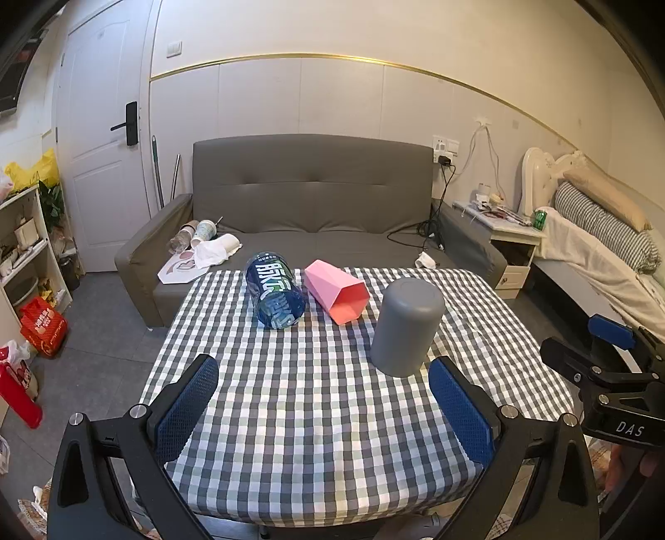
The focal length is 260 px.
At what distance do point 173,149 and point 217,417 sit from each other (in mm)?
1319

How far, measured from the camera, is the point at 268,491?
16.4 centimetres

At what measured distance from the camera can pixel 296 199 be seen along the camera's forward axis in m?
1.10

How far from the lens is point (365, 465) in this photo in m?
0.19

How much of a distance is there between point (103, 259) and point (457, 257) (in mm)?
2142

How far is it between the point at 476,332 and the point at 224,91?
133.7 cm

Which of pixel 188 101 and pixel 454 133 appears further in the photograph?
pixel 454 133

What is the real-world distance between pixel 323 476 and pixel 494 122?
5.635ft

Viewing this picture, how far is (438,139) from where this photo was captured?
1095 mm

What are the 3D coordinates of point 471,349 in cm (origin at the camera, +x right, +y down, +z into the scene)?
(21.4, 9.5, 31.7)

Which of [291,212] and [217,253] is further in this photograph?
[291,212]

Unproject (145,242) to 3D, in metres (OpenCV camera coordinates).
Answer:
(-0.633, -0.149, 0.742)

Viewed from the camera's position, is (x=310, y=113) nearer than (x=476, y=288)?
No

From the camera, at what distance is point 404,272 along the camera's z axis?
0.48m

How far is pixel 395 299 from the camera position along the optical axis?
24.8cm

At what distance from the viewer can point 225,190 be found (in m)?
1.06

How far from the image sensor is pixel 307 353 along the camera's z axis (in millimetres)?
312

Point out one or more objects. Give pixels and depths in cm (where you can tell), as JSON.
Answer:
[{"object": "checked tablecloth", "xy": [315, 415], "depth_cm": 23.8}, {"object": "shelf", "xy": [24, 249]}, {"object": "grey cup", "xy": [406, 327], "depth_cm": 24.3}, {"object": "grey sofa", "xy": [311, 207], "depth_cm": 112.3}, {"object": "pink cup", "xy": [336, 295]}, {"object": "nightstand", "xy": [513, 245]}]
